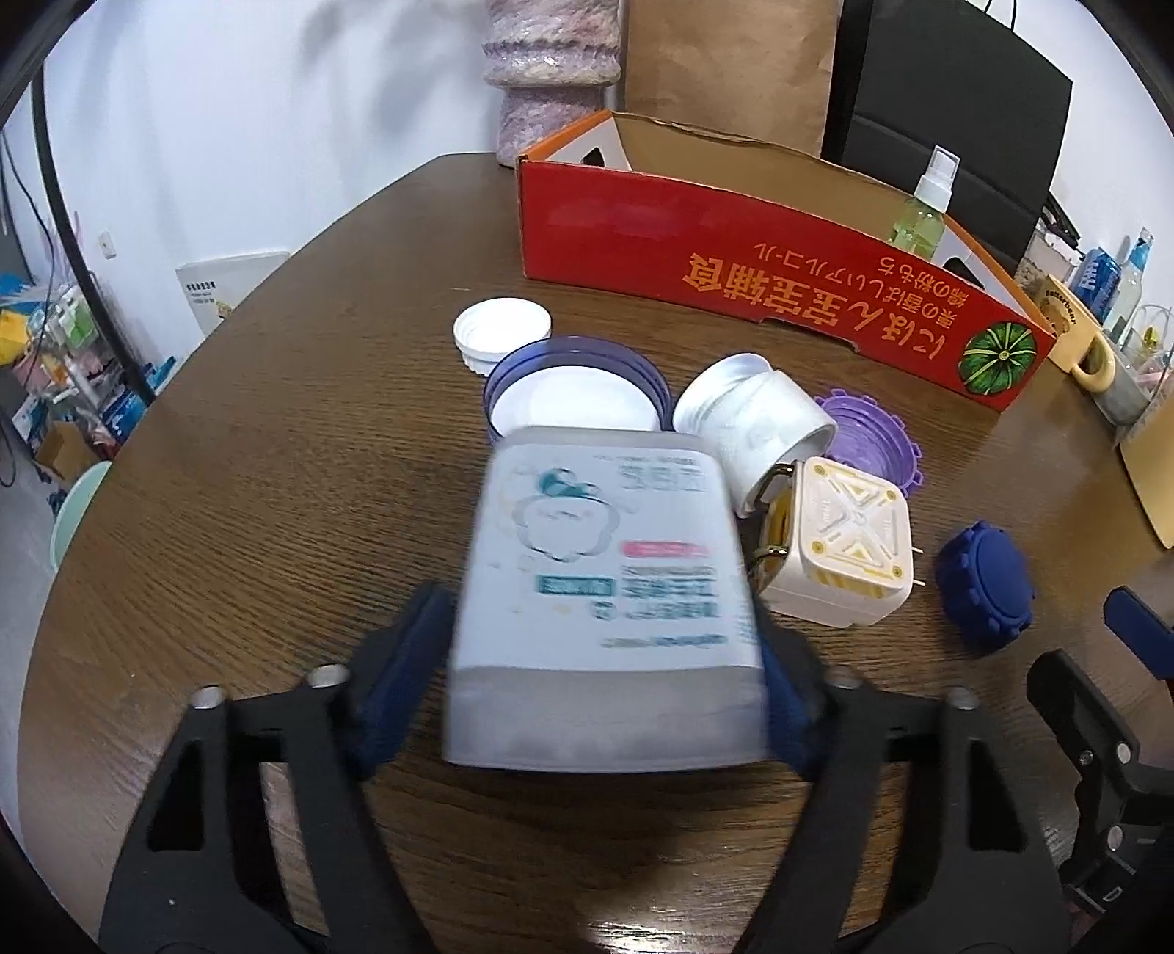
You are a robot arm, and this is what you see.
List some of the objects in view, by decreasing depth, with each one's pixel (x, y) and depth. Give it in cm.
1. purple plastic lid: [614, 358], 18.1 cm
2. blue rimmed round lid: [577, 381], 18.1 cm
3. white bottle cap: [486, 331], 17.8 cm
4. red cardboard box: [738, 227], 17.7 cm
5. purple plastic lid: [869, 439], 15.4 cm

